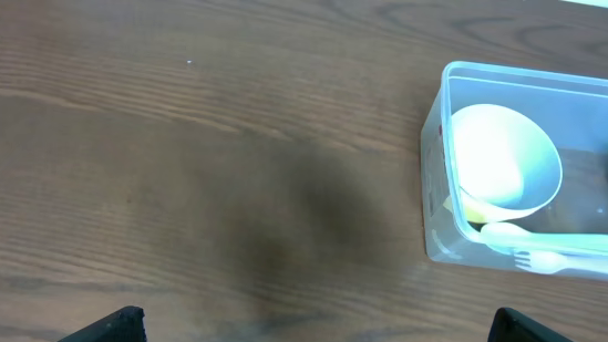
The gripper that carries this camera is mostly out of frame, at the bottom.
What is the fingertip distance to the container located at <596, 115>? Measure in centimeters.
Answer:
43.6
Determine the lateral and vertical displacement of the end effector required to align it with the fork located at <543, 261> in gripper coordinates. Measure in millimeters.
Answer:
right 206 and down 118
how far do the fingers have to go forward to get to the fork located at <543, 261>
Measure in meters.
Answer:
0.193
